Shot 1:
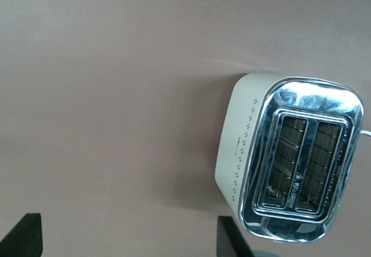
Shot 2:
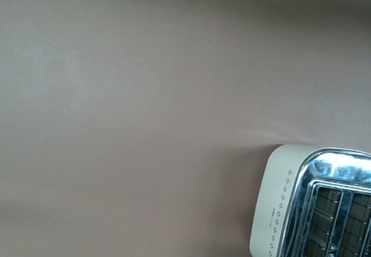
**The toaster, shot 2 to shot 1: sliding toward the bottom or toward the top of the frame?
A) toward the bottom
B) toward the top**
B) toward the top

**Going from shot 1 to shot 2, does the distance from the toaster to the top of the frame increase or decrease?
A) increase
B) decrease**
A) increase

